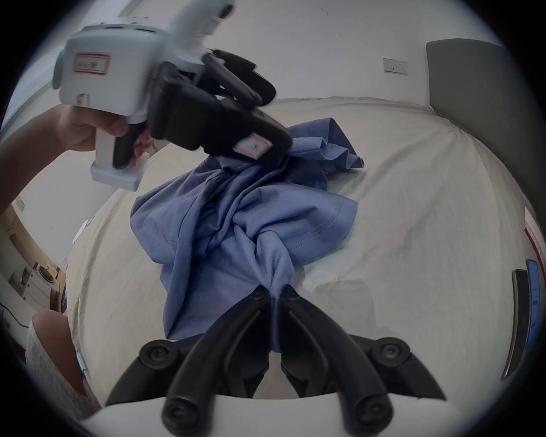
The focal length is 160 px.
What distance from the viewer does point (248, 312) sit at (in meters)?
0.074

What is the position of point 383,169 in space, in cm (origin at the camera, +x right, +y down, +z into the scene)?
(17.0, -7.5, 20.4)

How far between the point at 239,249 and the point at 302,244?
0.058m

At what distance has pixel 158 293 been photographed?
150 millimetres

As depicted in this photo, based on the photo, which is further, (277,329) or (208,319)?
(208,319)

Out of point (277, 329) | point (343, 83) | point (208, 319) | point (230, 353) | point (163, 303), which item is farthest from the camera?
point (343, 83)

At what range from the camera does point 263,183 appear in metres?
0.163

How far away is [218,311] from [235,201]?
10.3cm

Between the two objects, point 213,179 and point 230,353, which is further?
point 213,179

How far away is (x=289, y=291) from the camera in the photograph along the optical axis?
9.5cm

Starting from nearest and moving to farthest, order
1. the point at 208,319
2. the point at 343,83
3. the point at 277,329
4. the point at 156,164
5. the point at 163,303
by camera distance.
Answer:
the point at 277,329 → the point at 208,319 → the point at 163,303 → the point at 156,164 → the point at 343,83

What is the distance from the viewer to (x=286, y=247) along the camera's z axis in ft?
0.432

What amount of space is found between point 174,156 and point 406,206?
781mm

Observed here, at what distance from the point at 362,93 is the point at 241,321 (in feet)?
4.019

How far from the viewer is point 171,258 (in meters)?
0.143

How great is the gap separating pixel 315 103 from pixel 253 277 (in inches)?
34.81

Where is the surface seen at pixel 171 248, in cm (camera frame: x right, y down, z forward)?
(-10.4, 3.1, 14.4)

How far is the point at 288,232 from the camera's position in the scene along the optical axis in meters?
0.133

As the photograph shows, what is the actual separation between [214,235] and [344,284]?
0.131m

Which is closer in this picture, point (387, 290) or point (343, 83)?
point (387, 290)

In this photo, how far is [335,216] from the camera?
12.7 centimetres

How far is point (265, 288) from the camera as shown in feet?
0.335

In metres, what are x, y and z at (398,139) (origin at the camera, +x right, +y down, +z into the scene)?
(0.284, -0.179, 0.264)
